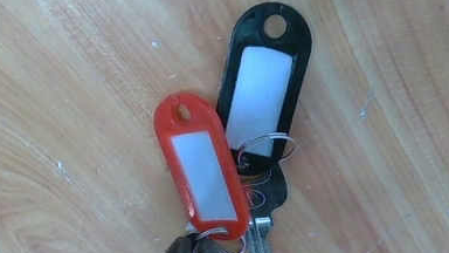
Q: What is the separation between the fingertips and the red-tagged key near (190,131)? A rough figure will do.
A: Distance is 0.04 meters.
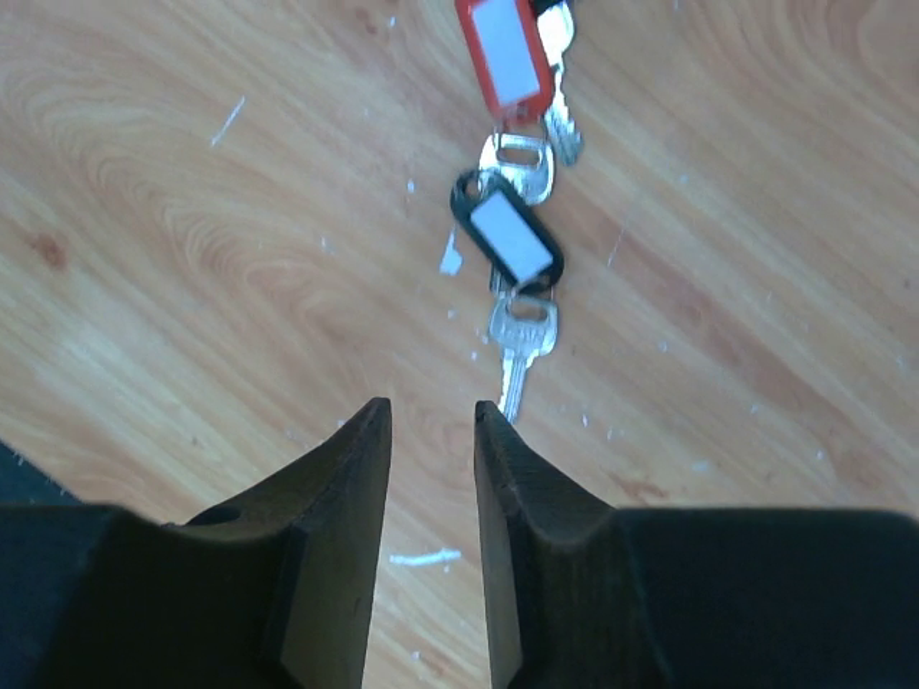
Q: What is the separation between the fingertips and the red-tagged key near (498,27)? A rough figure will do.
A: Distance is 0.12 meters.
